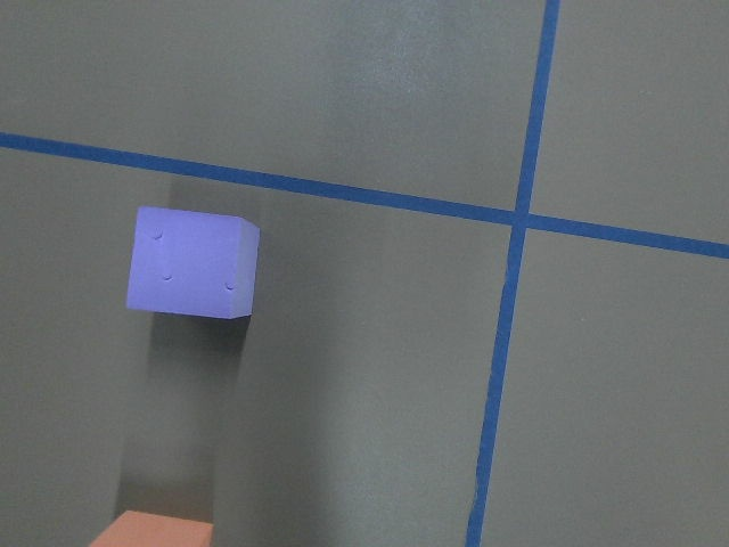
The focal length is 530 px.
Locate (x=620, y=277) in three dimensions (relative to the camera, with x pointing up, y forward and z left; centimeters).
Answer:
(-0.4, 37.1, -18.0)

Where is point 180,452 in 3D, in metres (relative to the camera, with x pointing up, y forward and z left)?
(-0.126, 0.364, 0.128)

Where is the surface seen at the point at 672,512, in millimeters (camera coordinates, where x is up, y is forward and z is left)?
(-169, 367, -216)

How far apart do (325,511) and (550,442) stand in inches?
6.46

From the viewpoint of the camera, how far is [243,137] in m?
0.371

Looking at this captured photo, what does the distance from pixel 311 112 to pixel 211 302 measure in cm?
15.5

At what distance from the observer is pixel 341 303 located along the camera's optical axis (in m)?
0.368

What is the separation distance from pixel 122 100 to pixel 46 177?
0.076m

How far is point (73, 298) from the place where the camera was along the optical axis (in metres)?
0.366

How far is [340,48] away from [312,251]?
0.477 ft

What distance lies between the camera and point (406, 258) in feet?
1.212

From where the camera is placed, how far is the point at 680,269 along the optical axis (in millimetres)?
371

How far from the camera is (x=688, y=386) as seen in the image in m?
0.369

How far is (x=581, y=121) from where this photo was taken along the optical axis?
1.225 ft

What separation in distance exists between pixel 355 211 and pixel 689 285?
242mm

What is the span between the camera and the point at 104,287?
36.6cm

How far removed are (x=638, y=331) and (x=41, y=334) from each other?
41.8cm

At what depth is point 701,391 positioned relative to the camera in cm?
36.9
